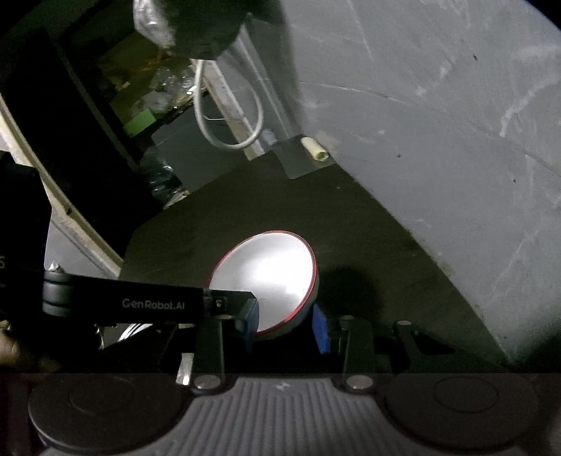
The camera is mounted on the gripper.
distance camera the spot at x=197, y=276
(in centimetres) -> 34.7
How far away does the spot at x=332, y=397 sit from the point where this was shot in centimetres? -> 4.9
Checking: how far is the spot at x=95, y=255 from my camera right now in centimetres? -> 85.5
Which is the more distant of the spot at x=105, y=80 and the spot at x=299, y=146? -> spot at x=105, y=80
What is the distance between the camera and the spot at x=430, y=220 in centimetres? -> 20.2
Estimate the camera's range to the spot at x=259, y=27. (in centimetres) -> 34.1
